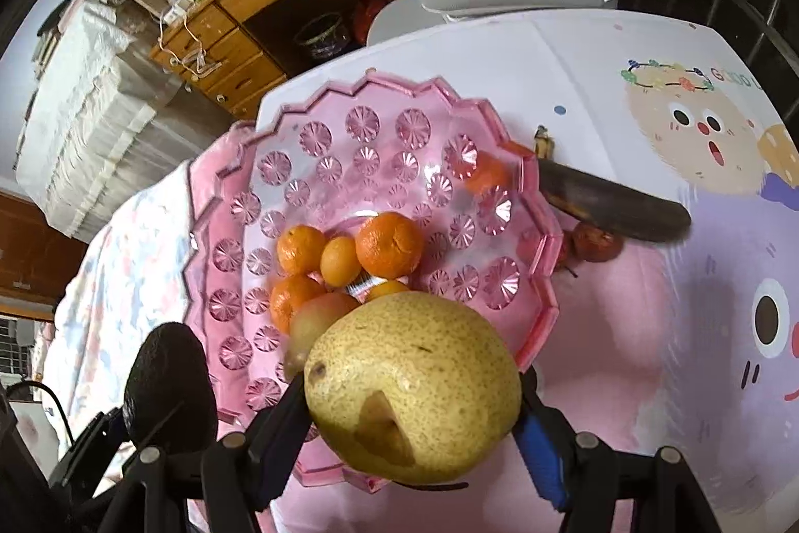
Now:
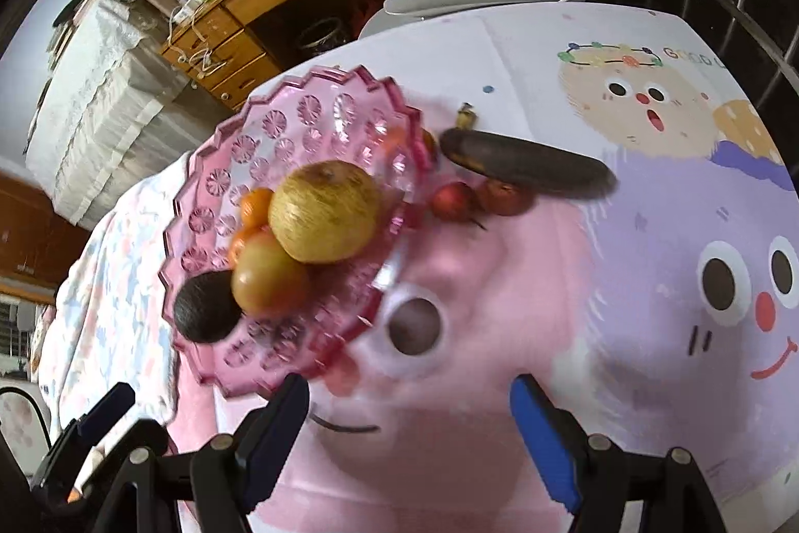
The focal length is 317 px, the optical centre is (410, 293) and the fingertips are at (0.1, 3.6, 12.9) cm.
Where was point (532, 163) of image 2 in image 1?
[628, 210]
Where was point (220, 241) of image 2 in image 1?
[252, 280]
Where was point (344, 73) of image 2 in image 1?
[414, 84]
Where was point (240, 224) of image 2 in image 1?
[278, 263]
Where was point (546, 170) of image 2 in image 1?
[640, 217]
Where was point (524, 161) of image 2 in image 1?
[622, 208]
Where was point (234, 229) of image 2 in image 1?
[270, 266]
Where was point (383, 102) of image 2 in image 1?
[477, 128]
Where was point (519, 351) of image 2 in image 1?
[607, 398]
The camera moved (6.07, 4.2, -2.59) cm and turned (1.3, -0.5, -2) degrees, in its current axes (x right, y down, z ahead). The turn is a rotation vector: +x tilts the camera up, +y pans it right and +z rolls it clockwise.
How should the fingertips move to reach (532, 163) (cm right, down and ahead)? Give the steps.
In image 1: (628, 210)
Lens distortion: too large to triangulate
Depth ≈ 17.5 cm
Right of the camera ≈ 7.6 cm
Down from the camera ≈ -8.1 cm
Offset = (right, down, depth) − fingertips = (7.6, -8.1, 17.5) − (0.1, 3.6, 12.9) = (7.5, -11.7, 4.6) cm
Between the fingers? no
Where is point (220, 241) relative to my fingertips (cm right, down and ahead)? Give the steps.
In image 1: (252, 280)
Lens distortion: too large to triangulate
Depth ≈ 27.4 cm
Right of the camera ≈ -19.2 cm
Down from the camera ≈ -5.2 cm
Offset = (right, down, depth) − fingertips = (-19.2, -5.2, 27.4) − (0.1, 3.6, 12.9) = (-19.3, -8.8, 14.5) cm
Between the fingers? no
